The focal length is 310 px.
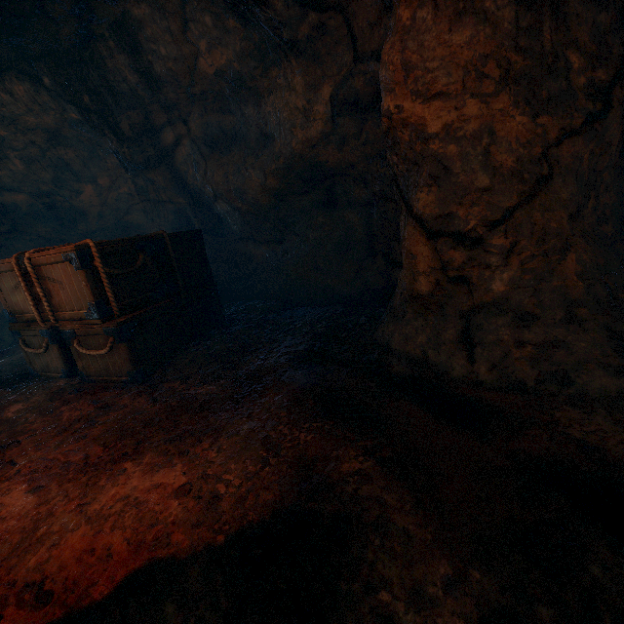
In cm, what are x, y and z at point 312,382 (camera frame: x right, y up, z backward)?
(0, -70, -307)

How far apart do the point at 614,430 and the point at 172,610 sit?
8.50 ft

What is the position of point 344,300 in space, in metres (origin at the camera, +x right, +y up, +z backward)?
(0.59, 0.20, -5.59)

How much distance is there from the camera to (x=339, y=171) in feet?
17.4

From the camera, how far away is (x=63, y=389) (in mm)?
3943

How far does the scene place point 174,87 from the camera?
593 cm

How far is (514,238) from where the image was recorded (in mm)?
2408

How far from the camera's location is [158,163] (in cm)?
710

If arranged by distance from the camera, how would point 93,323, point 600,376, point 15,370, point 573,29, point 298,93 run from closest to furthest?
point 600,376 < point 573,29 < point 93,323 < point 298,93 < point 15,370

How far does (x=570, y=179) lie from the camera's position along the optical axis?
259 centimetres

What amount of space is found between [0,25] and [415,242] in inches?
277

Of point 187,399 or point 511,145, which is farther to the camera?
point 187,399

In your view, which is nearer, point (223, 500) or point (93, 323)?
point (223, 500)

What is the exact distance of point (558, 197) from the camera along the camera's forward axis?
2500 millimetres

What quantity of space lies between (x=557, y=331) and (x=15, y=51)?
884 cm

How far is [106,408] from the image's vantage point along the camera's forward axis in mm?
3328

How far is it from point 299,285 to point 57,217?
7.00 meters

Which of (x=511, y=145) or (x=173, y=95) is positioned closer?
(x=511, y=145)

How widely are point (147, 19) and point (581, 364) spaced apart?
290 inches

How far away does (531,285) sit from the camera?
2414 mm

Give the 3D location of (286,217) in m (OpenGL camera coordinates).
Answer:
(-0.52, 1.89, -6.27)

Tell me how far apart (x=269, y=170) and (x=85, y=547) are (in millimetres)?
5507

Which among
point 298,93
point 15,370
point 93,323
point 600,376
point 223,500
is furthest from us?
point 15,370
